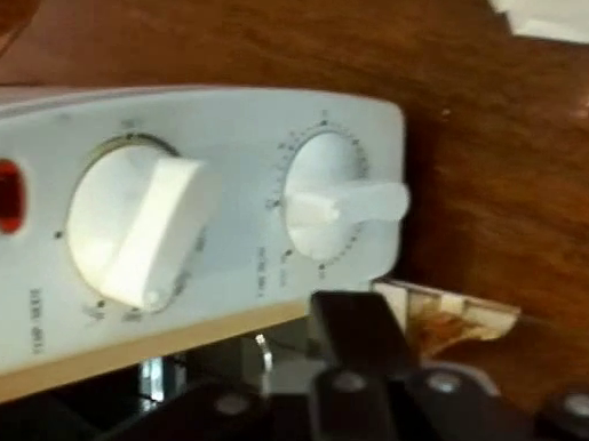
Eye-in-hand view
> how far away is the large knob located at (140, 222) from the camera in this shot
0.193 m
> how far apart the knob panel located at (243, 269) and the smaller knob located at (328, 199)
0.031 m
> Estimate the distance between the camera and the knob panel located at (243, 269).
0.237 m
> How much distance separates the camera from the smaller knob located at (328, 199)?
0.239 m
